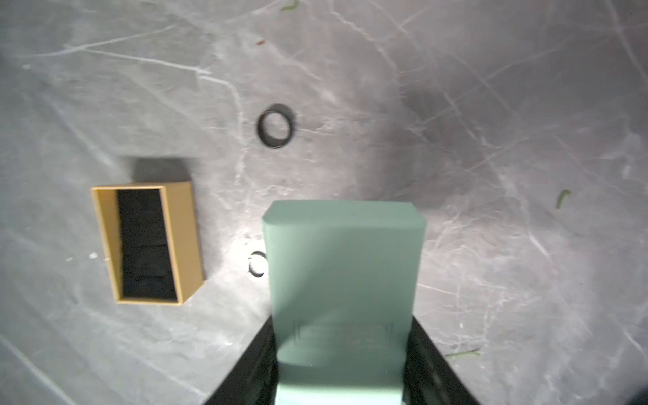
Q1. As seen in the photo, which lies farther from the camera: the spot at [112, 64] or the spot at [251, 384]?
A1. the spot at [112, 64]

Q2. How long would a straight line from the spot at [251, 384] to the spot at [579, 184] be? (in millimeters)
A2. roughly 207 millimeters

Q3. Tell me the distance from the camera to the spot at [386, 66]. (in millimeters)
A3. roughly 141 millimeters

